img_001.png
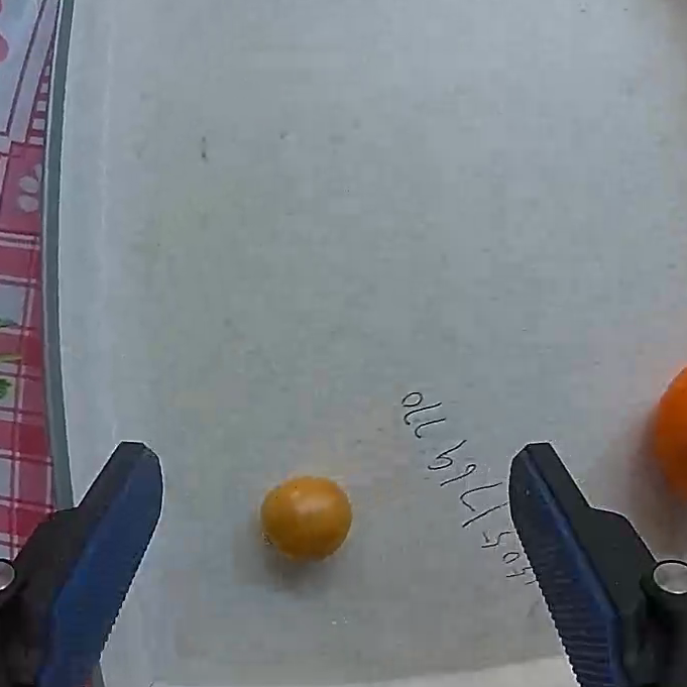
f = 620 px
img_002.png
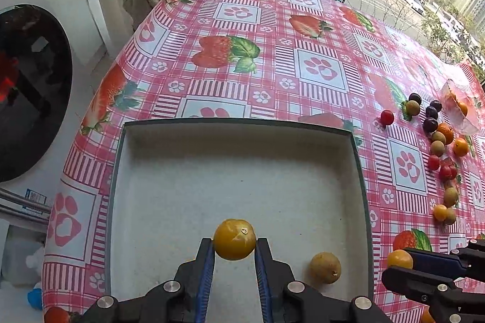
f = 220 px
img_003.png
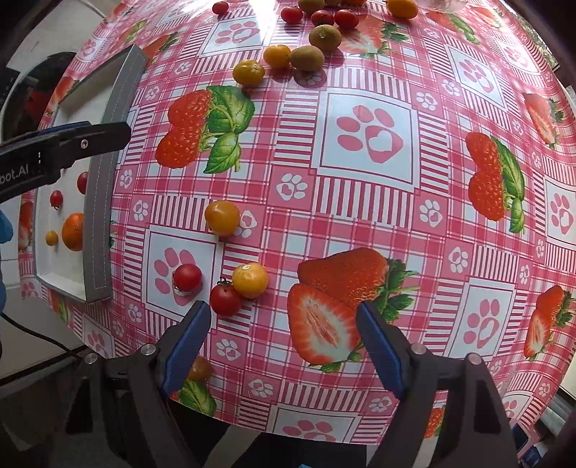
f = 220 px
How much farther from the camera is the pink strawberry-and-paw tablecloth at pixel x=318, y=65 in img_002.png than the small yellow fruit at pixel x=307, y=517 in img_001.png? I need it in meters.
0.113
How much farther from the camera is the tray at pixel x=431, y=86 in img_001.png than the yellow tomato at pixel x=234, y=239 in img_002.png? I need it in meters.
0.062
